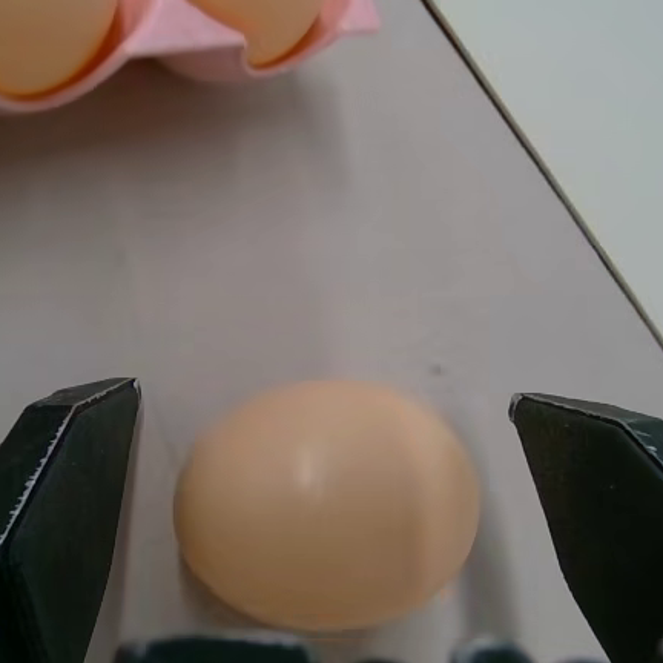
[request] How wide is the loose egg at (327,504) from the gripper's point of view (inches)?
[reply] The loose egg at (327,504): about 1.9 inches.
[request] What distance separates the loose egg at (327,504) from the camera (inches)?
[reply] I'd say 3.2 inches.
